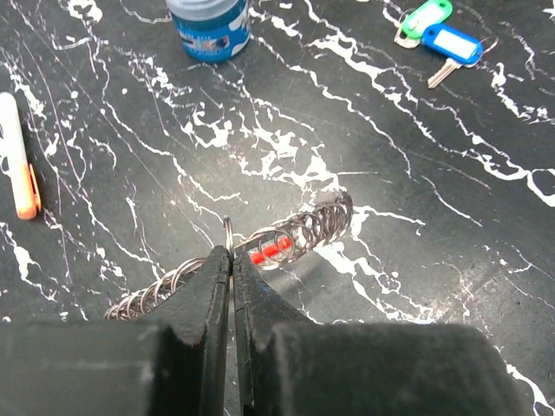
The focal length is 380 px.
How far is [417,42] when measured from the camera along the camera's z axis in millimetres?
326

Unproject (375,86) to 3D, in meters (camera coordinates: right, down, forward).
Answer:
(0.079, -0.099, 0.316)

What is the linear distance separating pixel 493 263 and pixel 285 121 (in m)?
0.183

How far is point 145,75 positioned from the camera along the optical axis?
1.074 feet

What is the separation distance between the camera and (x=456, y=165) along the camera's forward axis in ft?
0.969

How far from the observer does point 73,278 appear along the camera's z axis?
278mm

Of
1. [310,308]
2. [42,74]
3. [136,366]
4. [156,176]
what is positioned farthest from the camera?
[42,74]

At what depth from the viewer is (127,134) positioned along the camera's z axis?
1.022ft

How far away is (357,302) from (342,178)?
0.093 m

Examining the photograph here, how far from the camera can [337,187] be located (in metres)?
0.292

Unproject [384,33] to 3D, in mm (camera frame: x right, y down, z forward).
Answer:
(90, -149, 330)

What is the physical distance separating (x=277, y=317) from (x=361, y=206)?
218 millimetres

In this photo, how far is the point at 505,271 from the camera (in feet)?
0.896

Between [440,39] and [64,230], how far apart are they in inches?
13.56

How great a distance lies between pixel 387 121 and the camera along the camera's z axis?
0.307 m

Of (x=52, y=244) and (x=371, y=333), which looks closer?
(x=371, y=333)

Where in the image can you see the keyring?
(310, 228)

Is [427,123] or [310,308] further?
[427,123]
